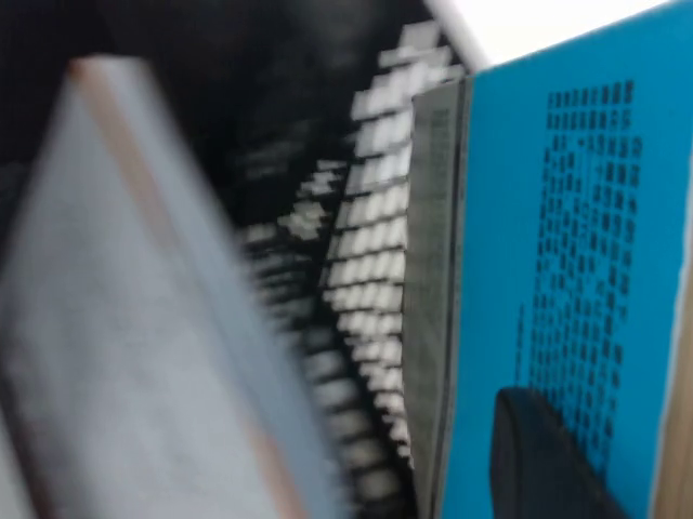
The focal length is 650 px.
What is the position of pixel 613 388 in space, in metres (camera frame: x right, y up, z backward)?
(0.041, -0.018, -0.101)

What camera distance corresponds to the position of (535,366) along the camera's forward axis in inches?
5.02

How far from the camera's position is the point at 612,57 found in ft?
0.330

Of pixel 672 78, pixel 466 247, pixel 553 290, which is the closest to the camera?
pixel 672 78

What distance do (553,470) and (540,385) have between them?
0.140ft

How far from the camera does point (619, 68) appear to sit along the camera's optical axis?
0.323 ft

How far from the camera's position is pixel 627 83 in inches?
3.80

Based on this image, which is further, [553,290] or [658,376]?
[553,290]

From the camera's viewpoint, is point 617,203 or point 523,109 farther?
point 523,109

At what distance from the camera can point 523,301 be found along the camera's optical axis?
0.133m

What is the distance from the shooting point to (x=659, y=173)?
9.0 cm

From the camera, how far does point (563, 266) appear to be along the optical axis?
0.117 meters

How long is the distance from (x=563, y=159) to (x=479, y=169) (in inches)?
1.71

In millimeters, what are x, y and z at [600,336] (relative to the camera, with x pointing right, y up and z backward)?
(41, -11, -104)

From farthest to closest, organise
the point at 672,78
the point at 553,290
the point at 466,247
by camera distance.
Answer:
the point at 466,247
the point at 553,290
the point at 672,78

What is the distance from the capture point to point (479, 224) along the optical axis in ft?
0.522

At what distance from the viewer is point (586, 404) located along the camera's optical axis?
0.108 meters

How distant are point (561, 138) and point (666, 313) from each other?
0.132ft

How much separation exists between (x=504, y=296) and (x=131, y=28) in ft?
0.751

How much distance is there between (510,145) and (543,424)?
0.218 ft

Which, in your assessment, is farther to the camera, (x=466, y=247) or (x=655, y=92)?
(x=466, y=247)

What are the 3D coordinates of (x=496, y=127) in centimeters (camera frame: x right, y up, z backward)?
(3.5, 3.2, -14.7)
